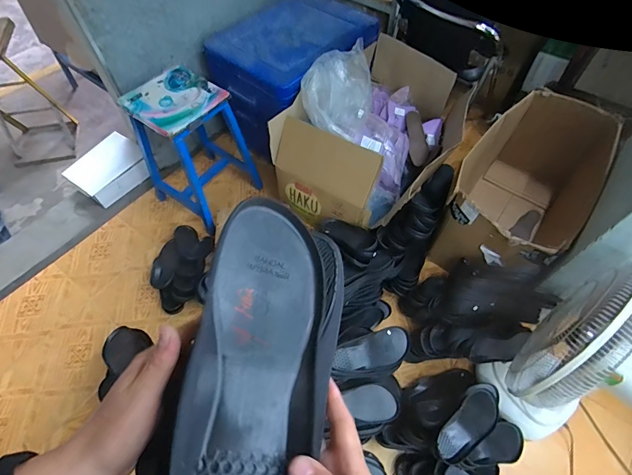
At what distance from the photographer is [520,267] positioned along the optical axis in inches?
43.26

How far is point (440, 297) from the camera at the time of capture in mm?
1156

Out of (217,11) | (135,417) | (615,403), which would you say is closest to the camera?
(135,417)

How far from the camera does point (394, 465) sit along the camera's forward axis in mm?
1072

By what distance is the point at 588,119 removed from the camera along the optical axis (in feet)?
4.253

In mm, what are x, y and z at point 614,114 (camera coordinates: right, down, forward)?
(1091, -448, 1312)

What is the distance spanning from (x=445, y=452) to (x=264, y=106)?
1283 mm

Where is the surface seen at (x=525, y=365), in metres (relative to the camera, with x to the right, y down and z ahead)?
(0.512, 0.314, 0.876)

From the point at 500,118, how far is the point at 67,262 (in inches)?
67.99

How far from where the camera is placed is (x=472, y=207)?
1.118 meters

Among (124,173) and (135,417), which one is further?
(124,173)

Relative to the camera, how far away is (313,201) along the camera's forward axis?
4.526 feet

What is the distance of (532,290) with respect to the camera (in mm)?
1100

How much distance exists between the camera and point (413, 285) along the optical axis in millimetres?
1282

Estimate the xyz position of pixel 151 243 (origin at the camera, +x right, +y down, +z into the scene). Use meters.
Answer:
(-0.680, 0.023, 1.480)

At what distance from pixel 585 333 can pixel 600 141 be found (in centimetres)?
89.8

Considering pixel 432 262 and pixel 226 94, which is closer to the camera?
pixel 226 94

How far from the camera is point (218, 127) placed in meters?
1.681

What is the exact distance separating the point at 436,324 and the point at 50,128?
7.277 feet

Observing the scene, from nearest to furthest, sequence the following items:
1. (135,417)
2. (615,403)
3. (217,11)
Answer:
(135,417), (615,403), (217,11)

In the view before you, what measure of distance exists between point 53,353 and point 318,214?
3.410 ft

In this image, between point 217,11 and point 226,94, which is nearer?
point 226,94

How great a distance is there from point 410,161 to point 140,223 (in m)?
1.135
